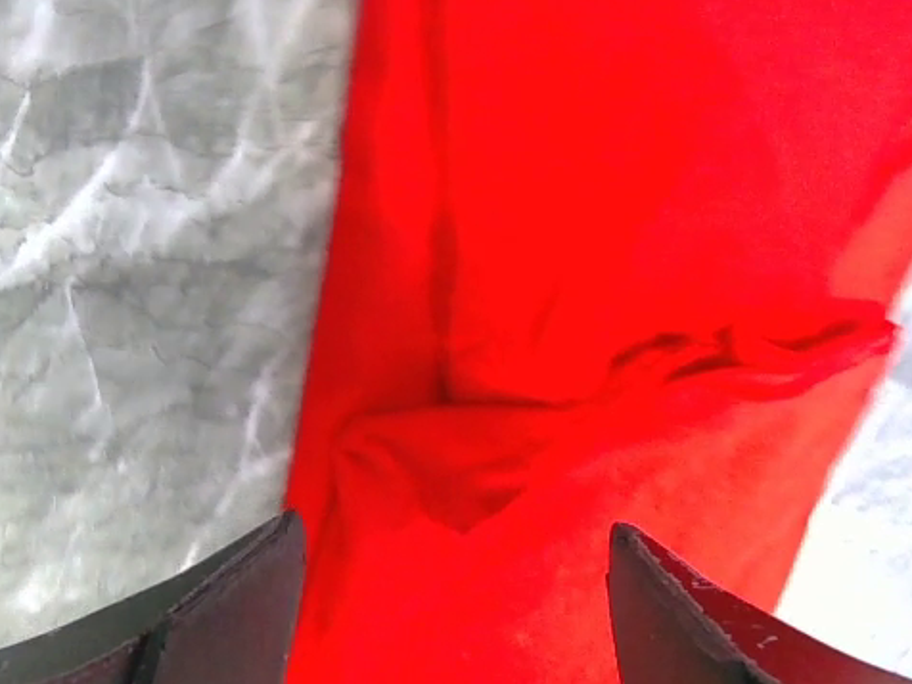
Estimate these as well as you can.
**Question:** how far forward must the claw go to be level with the red cloth at 637,211
Round it.
**Answer:** 10 cm.

**Question:** lateral delta fingertips to the red cloth at 637,211
Round it.
**Answer:** Right 5 cm.

